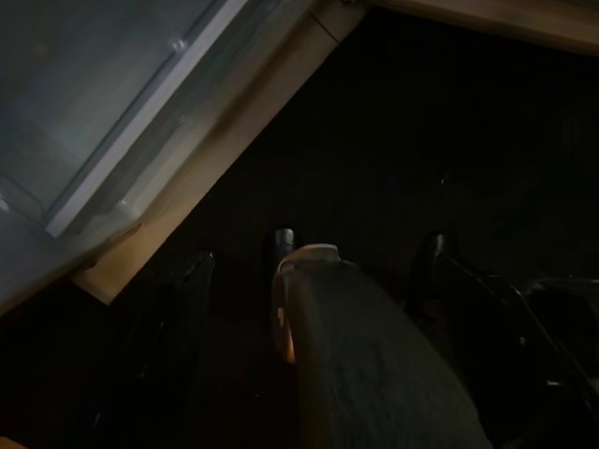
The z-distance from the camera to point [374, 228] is 64 centimeters.
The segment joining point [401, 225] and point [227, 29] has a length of 42 centimeters.
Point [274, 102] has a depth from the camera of 63 centimeters.
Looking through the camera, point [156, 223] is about 63 centimeters away.
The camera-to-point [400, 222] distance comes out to 64 centimeters.
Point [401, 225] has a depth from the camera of 64 centimeters.
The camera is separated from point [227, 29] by 34 centimeters.
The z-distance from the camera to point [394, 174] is 65 centimeters.
